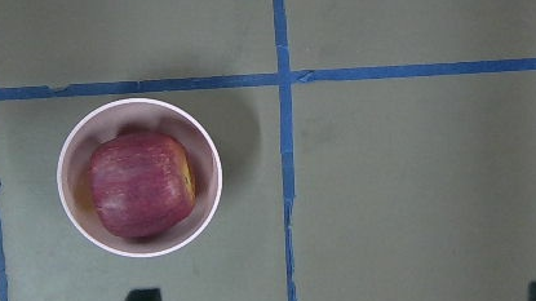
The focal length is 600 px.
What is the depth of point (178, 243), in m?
0.447
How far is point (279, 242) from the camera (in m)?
0.508
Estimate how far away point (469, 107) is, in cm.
50.2
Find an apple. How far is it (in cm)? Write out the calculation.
Pixel: (141, 178)
Edge pixels: (129, 133), (154, 234)
Size in pixels = sqrt((154 - 129)^2 + (234 - 133)^2) = 104 px
Actual size: about 7.8 cm
Distance = focal length * actual size / size in pixels = 600 * 7.8 / 104 = 45.0 cm
